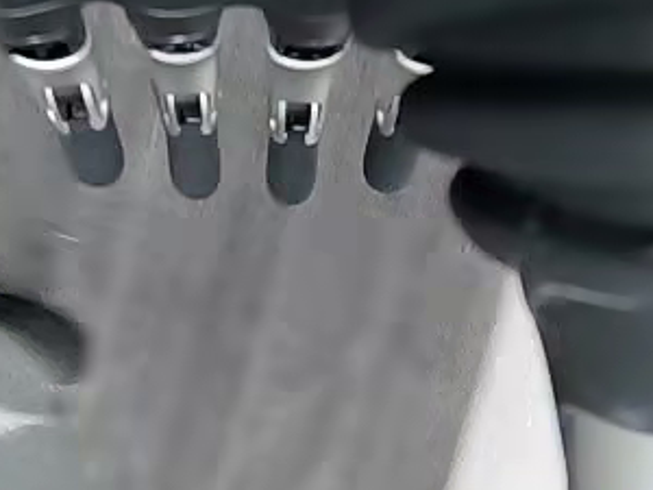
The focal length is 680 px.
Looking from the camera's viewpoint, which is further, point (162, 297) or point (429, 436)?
point (429, 436)

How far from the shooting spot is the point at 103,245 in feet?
1.867

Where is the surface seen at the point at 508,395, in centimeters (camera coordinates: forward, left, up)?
(64.9, -17.6, -14.6)

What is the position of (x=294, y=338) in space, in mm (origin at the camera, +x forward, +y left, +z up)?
(637, 30, -90)

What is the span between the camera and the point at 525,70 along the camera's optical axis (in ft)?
0.186

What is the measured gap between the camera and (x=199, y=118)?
17.8 centimetres

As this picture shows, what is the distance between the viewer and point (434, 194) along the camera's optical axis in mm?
684

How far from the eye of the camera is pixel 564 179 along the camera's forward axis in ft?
0.183

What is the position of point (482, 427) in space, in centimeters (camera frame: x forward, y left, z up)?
(66.6, -15.6, -18.4)

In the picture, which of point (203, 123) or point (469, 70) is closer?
point (469, 70)

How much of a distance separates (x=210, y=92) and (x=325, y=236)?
473mm

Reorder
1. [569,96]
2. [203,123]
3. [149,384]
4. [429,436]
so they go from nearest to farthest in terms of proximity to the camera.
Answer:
1. [569,96]
2. [203,123]
3. [149,384]
4. [429,436]

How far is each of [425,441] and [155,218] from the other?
0.359 meters

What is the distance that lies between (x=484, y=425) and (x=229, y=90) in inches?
15.71

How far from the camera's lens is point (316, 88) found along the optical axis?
157mm

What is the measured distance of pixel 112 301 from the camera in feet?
1.879

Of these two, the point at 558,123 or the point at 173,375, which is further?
the point at 173,375

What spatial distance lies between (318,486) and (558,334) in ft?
2.095

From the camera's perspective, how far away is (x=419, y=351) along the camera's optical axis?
27.11 inches

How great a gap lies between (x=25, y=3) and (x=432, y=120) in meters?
0.064

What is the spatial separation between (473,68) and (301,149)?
11.8 cm

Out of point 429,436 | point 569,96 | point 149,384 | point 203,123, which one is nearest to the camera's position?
point 569,96

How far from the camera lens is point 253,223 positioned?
616 mm
